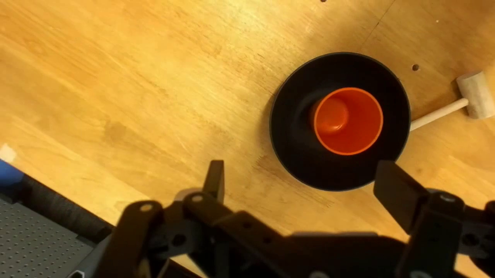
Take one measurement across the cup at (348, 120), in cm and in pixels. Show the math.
Physical size ~ 9.5 cm
Edge pixels: (317, 138), (379, 104)
Size in pixels = sqrt((379 - 317)**2 + (138 - 104)**2) = 71 px
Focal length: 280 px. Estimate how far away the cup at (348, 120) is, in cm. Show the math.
Depth = focal length * physical size / size in pixels = 280 * 9.5 / 71 = 37.5 cm
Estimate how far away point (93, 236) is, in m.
1.34
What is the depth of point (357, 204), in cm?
43.2
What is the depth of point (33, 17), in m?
0.39
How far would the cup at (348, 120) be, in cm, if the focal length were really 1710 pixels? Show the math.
Depth = focal length * physical size / size in pixels = 1710 * 9.5 / 71 = 228.8 cm
